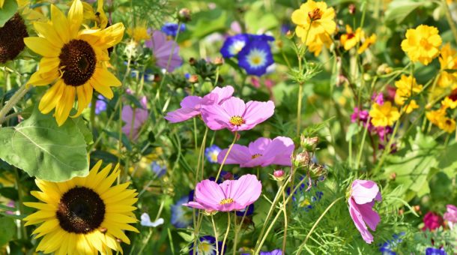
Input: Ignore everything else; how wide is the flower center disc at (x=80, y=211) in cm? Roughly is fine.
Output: ~5 centimeters
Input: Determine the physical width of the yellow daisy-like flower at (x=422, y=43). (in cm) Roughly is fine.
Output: ~4 centimeters
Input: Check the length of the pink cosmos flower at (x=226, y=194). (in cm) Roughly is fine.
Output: ~7 centimeters
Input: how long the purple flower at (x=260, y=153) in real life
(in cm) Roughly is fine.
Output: ~7 centimeters
